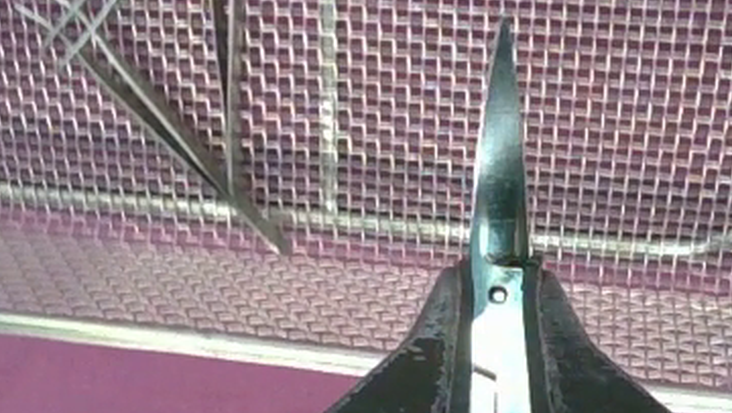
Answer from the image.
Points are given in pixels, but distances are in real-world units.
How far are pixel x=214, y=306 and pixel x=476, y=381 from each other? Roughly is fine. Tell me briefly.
It's about 205mm.
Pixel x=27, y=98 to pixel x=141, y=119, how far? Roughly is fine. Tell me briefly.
I get 44mm.
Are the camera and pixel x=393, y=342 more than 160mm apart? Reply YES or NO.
YES
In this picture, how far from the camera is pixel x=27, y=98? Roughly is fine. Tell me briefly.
Looks like 336mm.
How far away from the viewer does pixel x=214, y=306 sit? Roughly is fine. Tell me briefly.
Looks like 292mm.
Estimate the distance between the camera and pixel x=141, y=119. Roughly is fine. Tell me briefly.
Depth: 324mm.
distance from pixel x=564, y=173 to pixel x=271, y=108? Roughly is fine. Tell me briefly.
Roughly 104mm.
